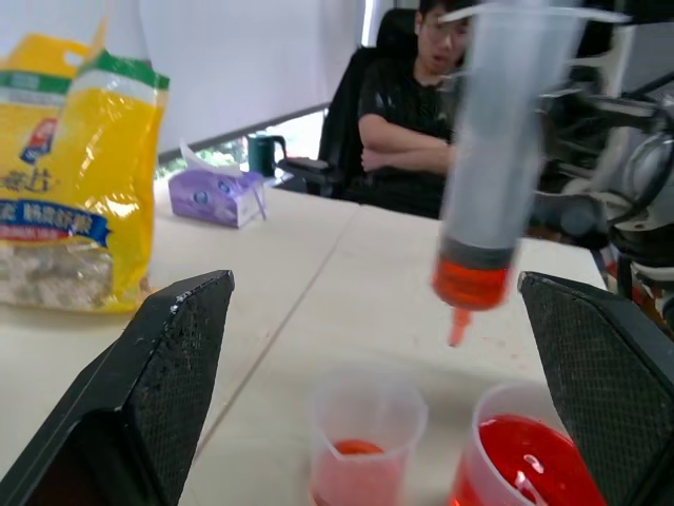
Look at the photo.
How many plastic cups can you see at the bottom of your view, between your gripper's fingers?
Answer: There are two plastic cups.
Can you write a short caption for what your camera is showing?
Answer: A syringe holding some red liquid hovers near two cups on a pale table while a person sits in the background.
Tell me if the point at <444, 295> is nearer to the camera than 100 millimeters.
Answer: no
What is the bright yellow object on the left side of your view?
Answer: A yellow plastic food bag
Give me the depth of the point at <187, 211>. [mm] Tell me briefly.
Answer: Somewhere near 646 millimeters.
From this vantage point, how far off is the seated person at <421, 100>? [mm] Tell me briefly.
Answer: The camera is 1160 millimeters from the seated person at <421, 100>.
